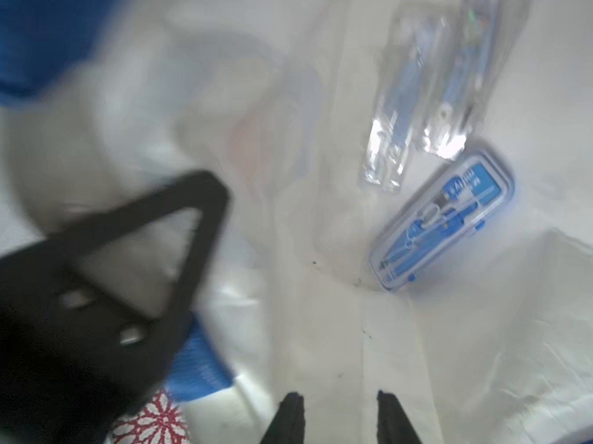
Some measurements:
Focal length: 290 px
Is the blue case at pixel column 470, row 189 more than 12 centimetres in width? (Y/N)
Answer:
N
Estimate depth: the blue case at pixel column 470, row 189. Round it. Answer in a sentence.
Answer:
The blue case at pixel column 470, row 189 sits 0.23 metres from the camera.
